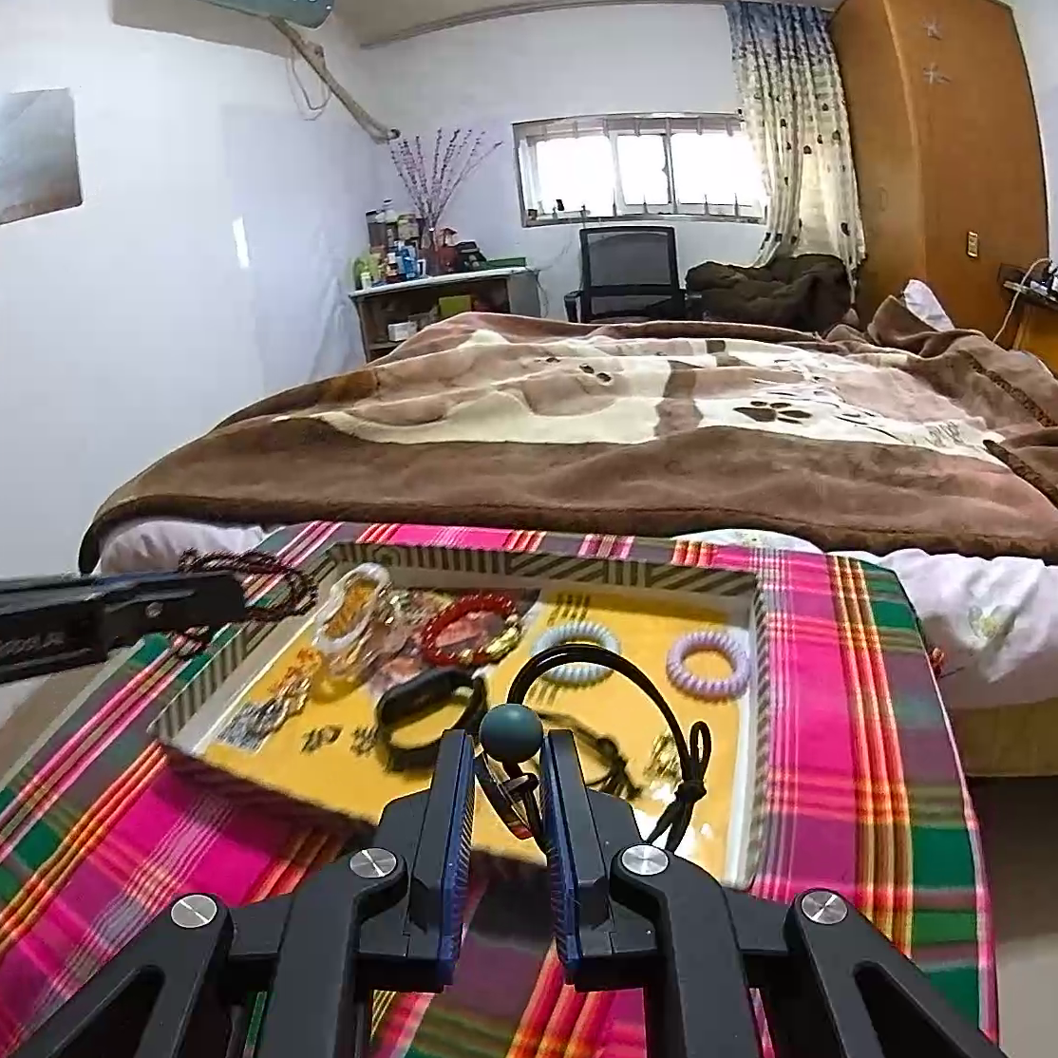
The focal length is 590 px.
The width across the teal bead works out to 0.5 in.
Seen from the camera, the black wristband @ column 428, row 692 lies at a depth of 13.0 in.
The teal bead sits 4.6 in from the camera.
